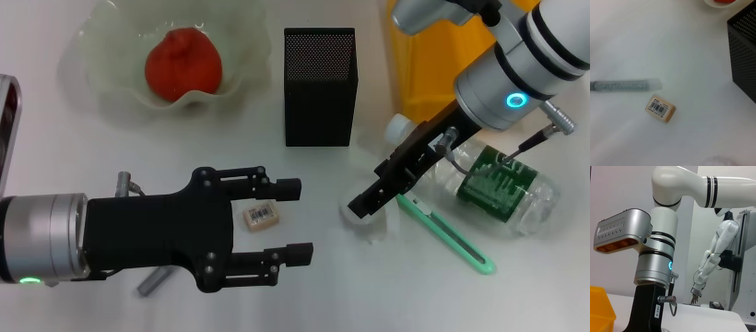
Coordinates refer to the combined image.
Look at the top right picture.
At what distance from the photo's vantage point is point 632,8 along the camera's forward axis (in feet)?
1.161

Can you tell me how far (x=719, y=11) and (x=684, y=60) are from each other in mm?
88

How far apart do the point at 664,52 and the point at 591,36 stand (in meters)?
0.142

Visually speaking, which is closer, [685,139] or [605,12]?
[685,139]

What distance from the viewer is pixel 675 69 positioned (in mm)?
283

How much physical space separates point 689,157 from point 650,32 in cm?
19.1

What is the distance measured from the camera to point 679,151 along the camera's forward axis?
23.9cm

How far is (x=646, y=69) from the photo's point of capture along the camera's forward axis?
296mm

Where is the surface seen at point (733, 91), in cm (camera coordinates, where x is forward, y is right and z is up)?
(24.9, 7.1, -1.0)

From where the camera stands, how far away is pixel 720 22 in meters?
0.292

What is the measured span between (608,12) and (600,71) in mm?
116

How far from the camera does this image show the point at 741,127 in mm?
231

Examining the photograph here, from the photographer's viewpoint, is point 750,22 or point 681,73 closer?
point 750,22

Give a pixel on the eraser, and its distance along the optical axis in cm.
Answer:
[660,109], 25.4 cm

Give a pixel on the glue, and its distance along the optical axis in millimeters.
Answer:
(618,85), 287 millimeters

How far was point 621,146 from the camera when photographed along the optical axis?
26.1 centimetres

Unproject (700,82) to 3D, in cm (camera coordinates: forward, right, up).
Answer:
(26.5, 3.5, 0.1)

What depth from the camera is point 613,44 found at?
33.4 centimetres

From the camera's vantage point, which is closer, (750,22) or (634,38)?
(750,22)
